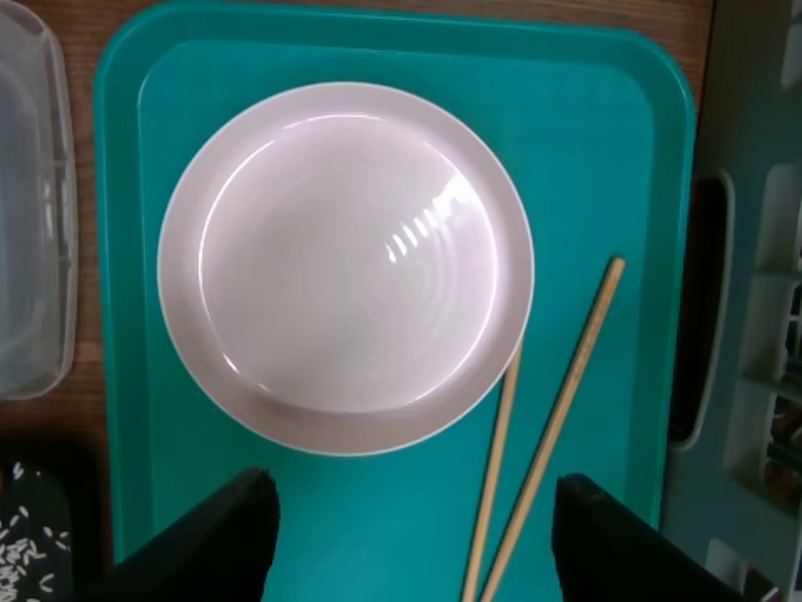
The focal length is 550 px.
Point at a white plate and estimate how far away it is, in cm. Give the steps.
Location: (346, 261)
Edge pixels: (159, 268), (532, 268)
Span in pixels = 532 - 159 = 373 px
True span: about 18.5 cm
Depth = focal length * true span / span in pixels = 550 * 18.5 / 373 = 27.3 cm
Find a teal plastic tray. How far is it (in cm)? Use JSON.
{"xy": [570, 94], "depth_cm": 29.2}
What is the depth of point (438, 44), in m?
0.28
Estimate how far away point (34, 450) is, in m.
0.28
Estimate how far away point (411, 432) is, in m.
0.29
